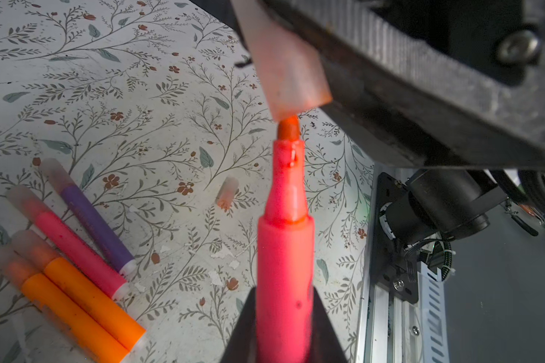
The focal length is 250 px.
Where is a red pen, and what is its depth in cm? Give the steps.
Location: (292, 288)
Opposite edges: (258, 247), (313, 249)
Size in pixels = sqrt((313 - 258)^2 + (249 - 247)^2) = 55 px
Real size ≈ 1.4 cm
Depth = focal length * real size / size in pixels = 250 * 1.4 / 55 = 6.4 cm
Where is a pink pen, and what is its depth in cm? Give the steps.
Location: (113, 285)
Opposite edges: (11, 188), (124, 295)
Size in pixels = sqrt((124 - 11)^2 + (295 - 188)^2) = 156 px
Real size ≈ 13.8 cm
Depth = focal length * real size / size in pixels = 250 * 13.8 / 156 = 22.1 cm
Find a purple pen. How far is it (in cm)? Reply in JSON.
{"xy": [115, 252], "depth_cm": 22.3}
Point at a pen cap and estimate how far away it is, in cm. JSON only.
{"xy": [51, 167], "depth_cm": 24.5}
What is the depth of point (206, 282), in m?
0.251
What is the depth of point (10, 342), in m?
0.179
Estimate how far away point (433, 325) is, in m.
0.327
